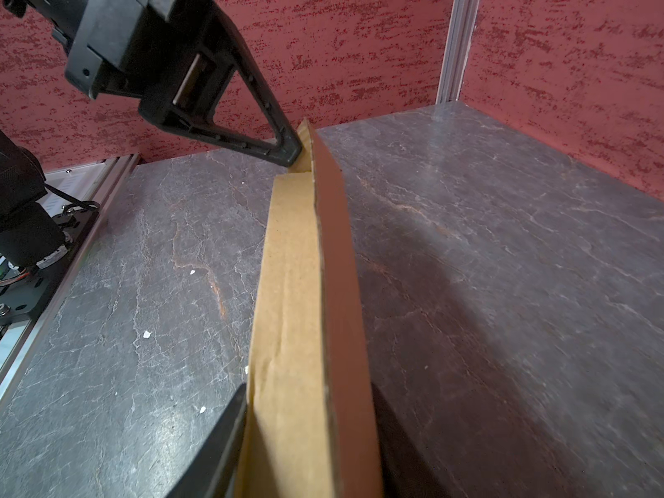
Distance of the spot at pixel <594, 122> from the lens in cm? Tell me briefly. Answer: 44.1 cm or so.
Which is nearer to us in this shot, the spot at pixel <281, 399> or the box located at <298, 302>? Tell me briefly. Answer: The closer one is the spot at pixel <281, 399>.
Camera distance of the spot at pixel <434, 439> in cm? Tell me briefly. Answer: I'd estimate 20.3 cm.
